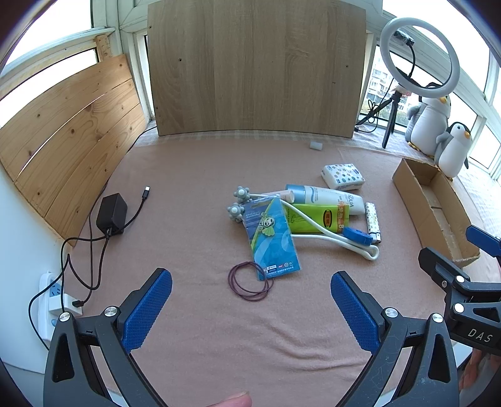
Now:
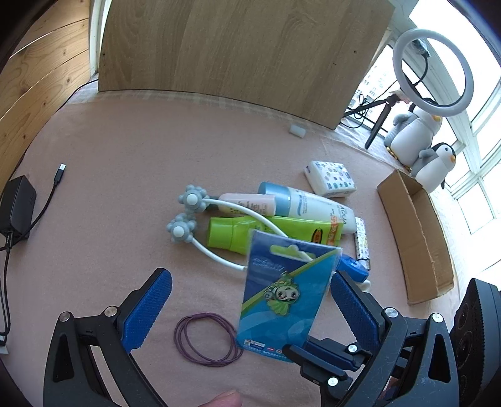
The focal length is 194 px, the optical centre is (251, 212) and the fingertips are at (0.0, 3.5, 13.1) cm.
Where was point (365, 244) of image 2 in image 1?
[375, 221]
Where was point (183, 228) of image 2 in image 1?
[237, 208]
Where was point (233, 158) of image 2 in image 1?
[267, 172]
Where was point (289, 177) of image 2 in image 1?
[309, 180]
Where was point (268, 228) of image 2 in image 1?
[290, 209]
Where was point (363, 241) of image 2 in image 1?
[372, 219]
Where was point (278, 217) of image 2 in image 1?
[296, 204]
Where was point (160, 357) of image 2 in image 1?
[216, 295]
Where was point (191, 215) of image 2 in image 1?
[241, 204]
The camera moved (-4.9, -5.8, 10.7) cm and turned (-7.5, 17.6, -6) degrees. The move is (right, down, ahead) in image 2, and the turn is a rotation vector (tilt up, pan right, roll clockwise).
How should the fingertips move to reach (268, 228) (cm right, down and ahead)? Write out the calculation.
In image 1: (290, 209)
Lens distortion: small
Without the rotation = (290, 209) rotated by (7.5, -17.6, 6) degrees = (231, 184)
Disparity in y = 184 - 228 = -44 px
Pixels from centre = 184 - 212 = -28 px
Depth = (focal length * move down - pixels from centre * move ahead) / disparity = (194 * (-5.8) - (-28) * 10.7) / (-44) = (-1125.2 - (-299.6)) / (-44) = -825.6 / (-44) = 18.8 cm
Right of the camera = (x - centre x) * depth / focal length = (268 - 251) * 18.8 / 194 = 1.6 cm
Down from the camera = (y - centre y) * depth / focal length = (228 - 212) * 18.8 / 194 = 1.6 cm
From the fingertips = (right, down, depth) - fingertips = (1.6, 1.6, 18.8) - (0.0, 3.5, 13.1) = (1.6, -1.9, 5.7) cm
Between the fingers? no
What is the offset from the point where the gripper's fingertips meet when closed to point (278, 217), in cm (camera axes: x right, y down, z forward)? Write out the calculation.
In image 1: (296, 204)
Lens distortion: small
Without the rotation = (296, 204) rotated by (7.5, -17.6, 6) degrees = (238, 180)
Disparity in x = 238 - 278 = -40 px
Pixels from centre = 238 - 251 = -13 px
Depth = (focal length * move right - pixels from centre * move ahead) / disparity = (194 * (-4.9) - (-13) * 10.7) / (-40) = (-950.6 - (-139.1)) / (-40) = -811.5 / (-40) = 20.3 cm
Right of the camera = (x - centre x) * depth / focal length = (278 - 251) * 20.3 / 194 = 2.8 cm
Down from the camera = (y - centre y) * depth / focal length = (217 - 212) * 20.3 / 194 = 0.5 cm
From the fingertips = (right, down, depth) - fingertips = (2.8, 0.5, 20.3) - (0.0, 3.5, 13.1) = (2.8, -3.0, 7.2) cm
Between the fingers? no
